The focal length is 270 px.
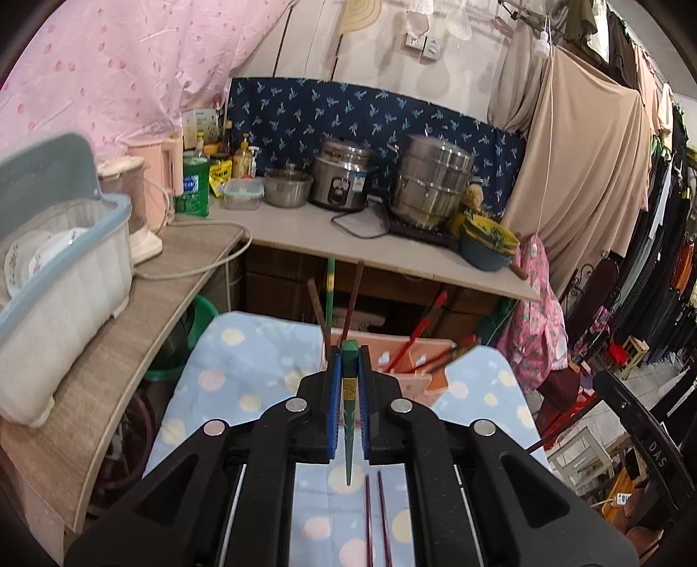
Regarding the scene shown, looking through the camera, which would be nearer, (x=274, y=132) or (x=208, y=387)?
(x=208, y=387)

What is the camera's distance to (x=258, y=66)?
36.76 inches

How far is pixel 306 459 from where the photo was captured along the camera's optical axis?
0.064 meters

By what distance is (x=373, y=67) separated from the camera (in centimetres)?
96.0

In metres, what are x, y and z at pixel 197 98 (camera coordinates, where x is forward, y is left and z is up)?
(0.766, 0.617, 0.749)

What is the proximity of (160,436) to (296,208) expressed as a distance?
0.854 m

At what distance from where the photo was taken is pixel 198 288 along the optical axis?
1.551 feet

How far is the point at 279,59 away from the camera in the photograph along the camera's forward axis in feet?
3.032

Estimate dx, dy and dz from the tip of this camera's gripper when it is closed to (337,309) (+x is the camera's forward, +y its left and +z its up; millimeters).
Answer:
(1122, 54, -89)

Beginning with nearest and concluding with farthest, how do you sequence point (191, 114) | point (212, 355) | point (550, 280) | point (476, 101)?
1. point (212, 355)
2. point (191, 114)
3. point (476, 101)
4. point (550, 280)

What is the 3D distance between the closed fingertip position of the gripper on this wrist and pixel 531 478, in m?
0.101

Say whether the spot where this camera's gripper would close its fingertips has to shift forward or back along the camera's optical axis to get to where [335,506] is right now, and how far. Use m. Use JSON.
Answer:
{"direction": "forward", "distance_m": 0.131}

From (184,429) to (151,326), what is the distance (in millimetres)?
178

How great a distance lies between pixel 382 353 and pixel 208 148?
1.057 m

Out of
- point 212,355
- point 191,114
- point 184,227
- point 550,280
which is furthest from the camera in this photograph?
point 550,280

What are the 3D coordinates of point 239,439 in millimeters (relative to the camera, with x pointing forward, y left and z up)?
(62, 31, -45)

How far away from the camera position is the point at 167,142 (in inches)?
19.15

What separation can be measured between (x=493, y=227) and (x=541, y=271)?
34.8 centimetres

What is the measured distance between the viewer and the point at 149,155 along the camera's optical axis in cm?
46.7

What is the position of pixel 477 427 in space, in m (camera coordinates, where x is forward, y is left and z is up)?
(0.059, -0.035, -0.039)

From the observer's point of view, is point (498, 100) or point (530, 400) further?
point (530, 400)

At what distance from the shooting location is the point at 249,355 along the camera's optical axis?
44.4cm

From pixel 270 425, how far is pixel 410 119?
1246 mm

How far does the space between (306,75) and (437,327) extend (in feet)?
4.270

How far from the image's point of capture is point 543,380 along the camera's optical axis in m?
0.897

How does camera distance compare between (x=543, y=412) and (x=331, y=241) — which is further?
(x=543, y=412)

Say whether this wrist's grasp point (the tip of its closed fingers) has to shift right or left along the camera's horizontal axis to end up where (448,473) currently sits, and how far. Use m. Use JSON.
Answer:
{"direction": "right", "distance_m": 0.022}
